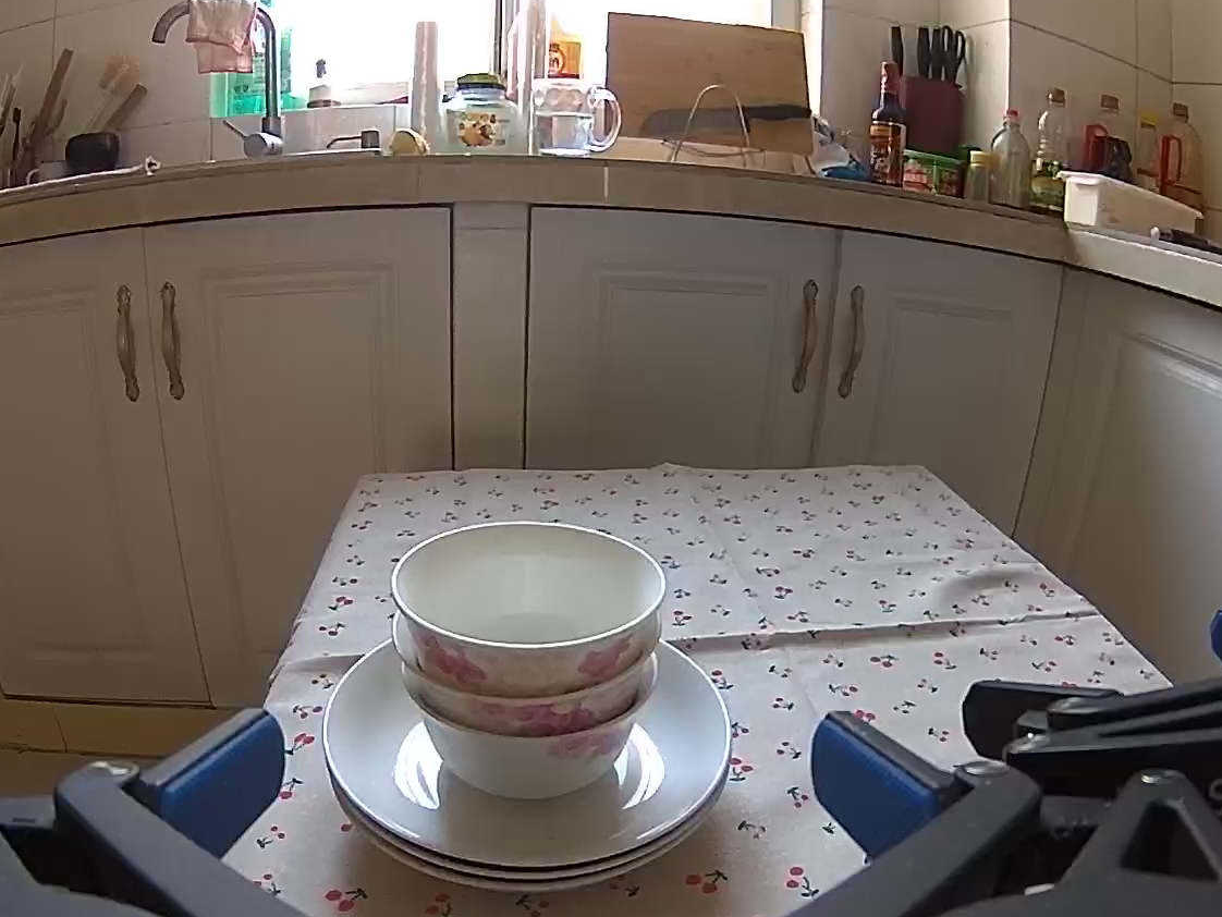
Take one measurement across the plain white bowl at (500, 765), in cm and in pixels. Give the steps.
True size ≈ 8.0 cm
Edges: (437, 752), (634, 728)
Size in pixels = √((634 - 437)² + (752 - 728)²) = 198 px
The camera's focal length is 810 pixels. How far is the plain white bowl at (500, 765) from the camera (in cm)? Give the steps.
Distance from the camera = focal length × true size / size in pixels = 810 × 8.0 / 198 = 32.7 cm
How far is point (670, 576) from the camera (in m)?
0.572
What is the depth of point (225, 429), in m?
0.941
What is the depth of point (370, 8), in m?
1.244
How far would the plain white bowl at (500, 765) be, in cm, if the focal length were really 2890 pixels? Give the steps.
Distance from the camera = focal length × true size / size in pixels = 2890 × 8.0 / 198 = 116.8 cm
